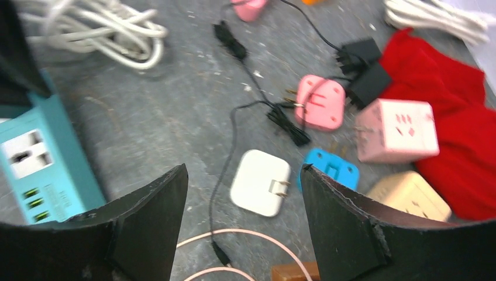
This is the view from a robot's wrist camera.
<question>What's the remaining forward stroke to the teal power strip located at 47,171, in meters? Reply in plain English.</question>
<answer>The forward offset of the teal power strip located at 47,171 from the gripper's fingertips along the approach axis is 0.034 m.</answer>
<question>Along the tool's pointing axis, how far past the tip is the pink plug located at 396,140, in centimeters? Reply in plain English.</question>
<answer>Counting only the direction the gripper points, the pink plug located at 396,140 is ahead of the jaw tips by 8.6 cm.</answer>
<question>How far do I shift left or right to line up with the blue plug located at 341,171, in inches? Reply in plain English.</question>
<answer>In the left-right direction, the blue plug located at 341,171 is displaced from the claw by 4.4 in right.</answer>
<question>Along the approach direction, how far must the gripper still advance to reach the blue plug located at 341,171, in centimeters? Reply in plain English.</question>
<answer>The forward offset of the blue plug located at 341,171 from the gripper's fingertips along the approach axis is 7.5 cm.</answer>
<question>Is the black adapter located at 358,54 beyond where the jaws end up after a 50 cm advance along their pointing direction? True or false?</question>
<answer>False</answer>
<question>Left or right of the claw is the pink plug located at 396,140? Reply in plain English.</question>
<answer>To reach the pink plug located at 396,140, the hand has to go right.</answer>
